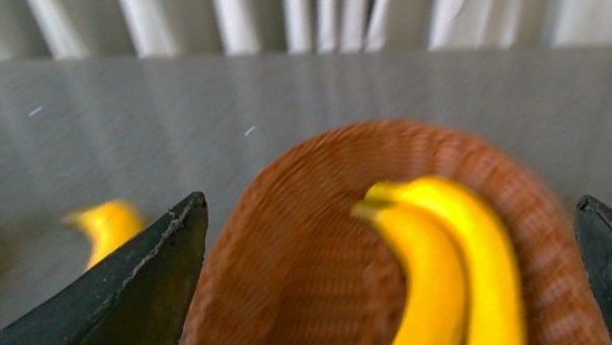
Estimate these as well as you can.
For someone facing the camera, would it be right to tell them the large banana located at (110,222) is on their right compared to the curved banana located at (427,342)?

Yes

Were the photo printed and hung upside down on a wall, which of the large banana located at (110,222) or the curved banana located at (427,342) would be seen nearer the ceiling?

The curved banana

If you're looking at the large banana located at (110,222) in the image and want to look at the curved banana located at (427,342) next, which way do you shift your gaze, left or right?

Right

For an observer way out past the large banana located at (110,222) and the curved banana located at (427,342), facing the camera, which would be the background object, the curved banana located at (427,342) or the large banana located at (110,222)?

The curved banana

